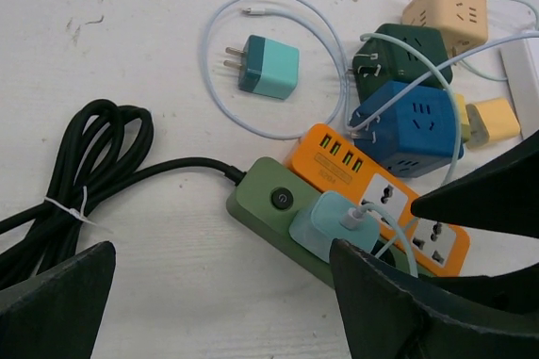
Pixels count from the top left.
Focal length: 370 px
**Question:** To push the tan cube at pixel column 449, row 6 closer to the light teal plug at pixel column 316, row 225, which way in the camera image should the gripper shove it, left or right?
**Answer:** Left.

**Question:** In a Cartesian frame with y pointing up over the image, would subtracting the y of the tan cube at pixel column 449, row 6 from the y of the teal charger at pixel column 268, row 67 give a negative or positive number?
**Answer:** Negative.

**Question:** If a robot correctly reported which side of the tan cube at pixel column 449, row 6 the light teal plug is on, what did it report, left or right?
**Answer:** Left.

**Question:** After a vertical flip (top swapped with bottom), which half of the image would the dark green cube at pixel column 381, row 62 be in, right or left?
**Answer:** Right.

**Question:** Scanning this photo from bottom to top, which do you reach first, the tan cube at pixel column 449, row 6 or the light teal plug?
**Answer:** The light teal plug.

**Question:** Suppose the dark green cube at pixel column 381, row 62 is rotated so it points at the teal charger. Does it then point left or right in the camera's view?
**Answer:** Left.

